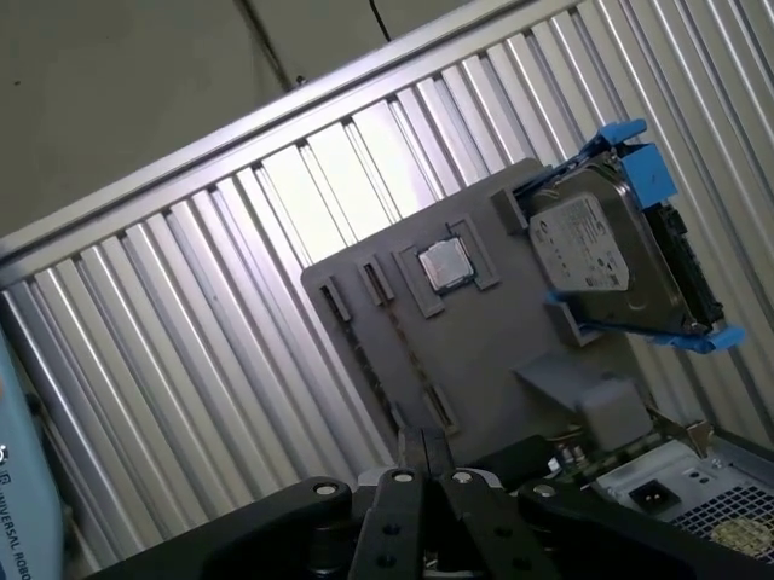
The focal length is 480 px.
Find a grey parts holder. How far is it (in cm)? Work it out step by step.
Location: (428, 353)
Edge pixels: (356, 385), (548, 292)
Size in the image = √((548 − 356)² + (385 − 292)²) = 213 px
True size ≈ 16.5 cm
Depth = focal length × true size ÷ size in the image = 480 × 16.5 ÷ 213 = 37.2 cm
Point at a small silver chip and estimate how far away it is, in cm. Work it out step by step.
Location: (444, 260)
Edge pixels: (436, 242), (456, 285)
Size in the image = √((456 − 436)² + (285 − 242)²) = 47 px
True size ≈ 3.5 cm
Depth = focal length × true size ÷ size in the image = 480 × 3.5 ÷ 47 = 35.7 cm
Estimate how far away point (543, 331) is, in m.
0.373
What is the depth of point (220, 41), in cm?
111.1
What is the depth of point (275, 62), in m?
1.108
